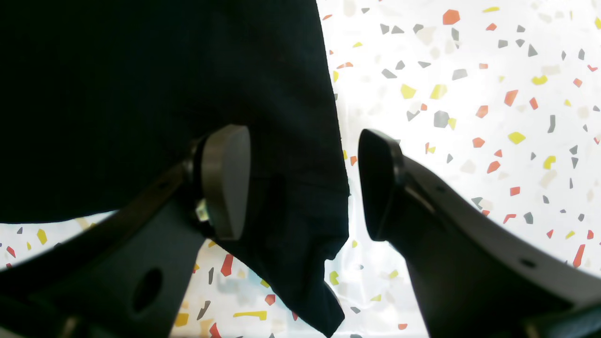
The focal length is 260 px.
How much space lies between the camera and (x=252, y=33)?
210 mm

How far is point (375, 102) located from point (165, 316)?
0.197m

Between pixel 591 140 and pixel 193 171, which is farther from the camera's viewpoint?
pixel 591 140

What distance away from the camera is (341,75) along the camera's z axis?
21.2 cm

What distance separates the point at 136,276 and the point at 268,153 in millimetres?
161

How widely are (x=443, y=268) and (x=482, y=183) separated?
0.183m

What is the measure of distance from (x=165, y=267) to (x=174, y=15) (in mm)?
214

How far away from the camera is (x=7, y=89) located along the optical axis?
0.697ft

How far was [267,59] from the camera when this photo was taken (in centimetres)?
21.2

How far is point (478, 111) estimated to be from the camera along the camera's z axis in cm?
20.7

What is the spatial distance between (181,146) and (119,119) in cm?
5.5

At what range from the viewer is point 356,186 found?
21.6 cm

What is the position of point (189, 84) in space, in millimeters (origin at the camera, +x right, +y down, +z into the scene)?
(-92, -71, 214)

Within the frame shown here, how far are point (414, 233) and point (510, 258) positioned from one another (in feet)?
0.087

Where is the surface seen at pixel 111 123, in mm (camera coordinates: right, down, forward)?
(-158, -38, 214)

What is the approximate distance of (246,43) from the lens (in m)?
0.211

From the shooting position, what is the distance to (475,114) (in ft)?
0.681

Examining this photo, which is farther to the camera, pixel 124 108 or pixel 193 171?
pixel 124 108

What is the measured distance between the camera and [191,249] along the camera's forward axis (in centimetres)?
8.6

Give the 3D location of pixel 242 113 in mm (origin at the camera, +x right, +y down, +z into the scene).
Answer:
(-48, -46, 215)
